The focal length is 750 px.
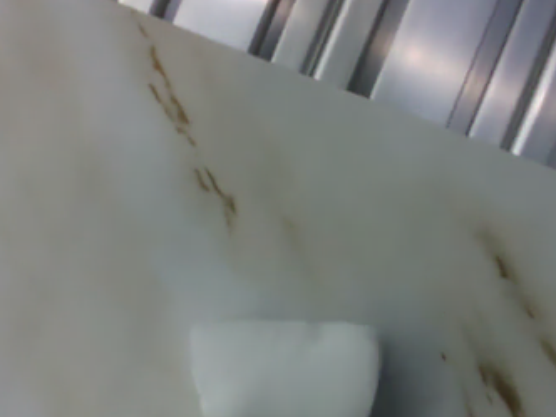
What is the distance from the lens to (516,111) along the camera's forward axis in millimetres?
286

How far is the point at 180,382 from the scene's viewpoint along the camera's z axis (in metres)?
0.278

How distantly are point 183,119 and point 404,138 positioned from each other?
0.083m

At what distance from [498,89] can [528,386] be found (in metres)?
0.111

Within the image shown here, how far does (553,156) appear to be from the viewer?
0.285 m

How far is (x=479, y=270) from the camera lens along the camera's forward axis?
0.919 ft

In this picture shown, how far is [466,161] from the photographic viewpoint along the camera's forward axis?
0.930 ft

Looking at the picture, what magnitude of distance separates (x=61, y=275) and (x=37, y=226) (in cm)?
2.0

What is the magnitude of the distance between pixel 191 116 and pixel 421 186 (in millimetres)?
90

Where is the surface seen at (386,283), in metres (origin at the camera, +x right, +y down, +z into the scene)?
(0.040, 0.028, 0.280)

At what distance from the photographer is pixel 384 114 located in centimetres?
28.5

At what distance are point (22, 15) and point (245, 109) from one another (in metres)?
0.091

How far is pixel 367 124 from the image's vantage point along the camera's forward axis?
28.5cm

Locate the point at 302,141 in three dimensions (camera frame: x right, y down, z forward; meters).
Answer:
(0.009, -0.025, 0.285)

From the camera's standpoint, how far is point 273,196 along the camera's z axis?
0.929 feet

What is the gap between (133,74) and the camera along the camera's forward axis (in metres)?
0.287

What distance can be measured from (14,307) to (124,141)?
2.89 inches

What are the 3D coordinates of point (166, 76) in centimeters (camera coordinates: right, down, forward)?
(-4.2, -5.0, 28.7)
